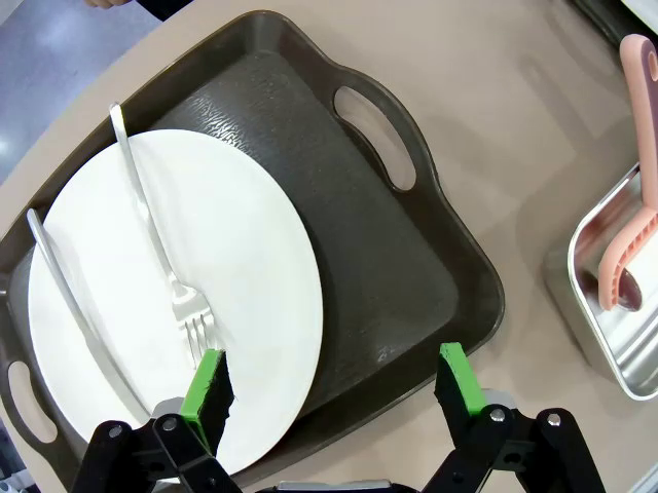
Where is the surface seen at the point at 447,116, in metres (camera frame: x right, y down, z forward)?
(0.086, -0.097, 0.247)

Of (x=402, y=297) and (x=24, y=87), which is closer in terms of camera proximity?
(x=402, y=297)

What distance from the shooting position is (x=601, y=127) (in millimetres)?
232

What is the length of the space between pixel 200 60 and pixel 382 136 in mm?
151

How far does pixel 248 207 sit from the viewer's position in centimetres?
23.3

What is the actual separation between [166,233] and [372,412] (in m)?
0.180

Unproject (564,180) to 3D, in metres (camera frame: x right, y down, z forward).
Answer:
(0.173, -0.053, 0.232)

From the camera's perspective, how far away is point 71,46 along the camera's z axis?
1292 mm

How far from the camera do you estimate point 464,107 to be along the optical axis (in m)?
0.247

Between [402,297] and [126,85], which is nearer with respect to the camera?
[402,297]

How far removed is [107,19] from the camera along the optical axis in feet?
4.214

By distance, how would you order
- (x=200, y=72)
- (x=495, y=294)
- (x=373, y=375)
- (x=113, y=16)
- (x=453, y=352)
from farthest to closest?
(x=113, y=16) → (x=200, y=72) → (x=373, y=375) → (x=495, y=294) → (x=453, y=352)

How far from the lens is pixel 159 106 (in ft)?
0.847

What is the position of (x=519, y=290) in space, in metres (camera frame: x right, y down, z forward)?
(0.129, 0.026, 0.229)

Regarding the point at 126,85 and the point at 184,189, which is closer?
the point at 184,189

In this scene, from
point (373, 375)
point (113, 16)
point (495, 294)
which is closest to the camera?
point (495, 294)

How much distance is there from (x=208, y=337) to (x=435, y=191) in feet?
0.567

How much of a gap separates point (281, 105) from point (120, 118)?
0.123 m

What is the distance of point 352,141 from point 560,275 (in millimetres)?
161

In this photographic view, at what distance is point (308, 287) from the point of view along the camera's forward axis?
8.67 inches

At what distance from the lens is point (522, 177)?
0.776 ft

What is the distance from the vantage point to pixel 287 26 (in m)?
0.243

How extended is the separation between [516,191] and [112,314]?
1.006ft
